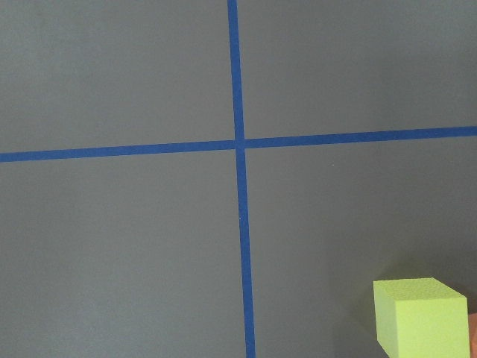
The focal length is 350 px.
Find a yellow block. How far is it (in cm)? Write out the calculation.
Location: (421, 318)
Edges: (376, 321), (467, 316)
Apparent size = √((467 − 376)² + (321 − 316)²) = 91 px
Real size ≈ 8.2 cm
Distance = focal length × real size / apparent size = 350 × 8.2 / 91 = 31.5 cm
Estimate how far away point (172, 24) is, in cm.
37.5
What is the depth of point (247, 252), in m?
0.368
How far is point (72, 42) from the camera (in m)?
0.385
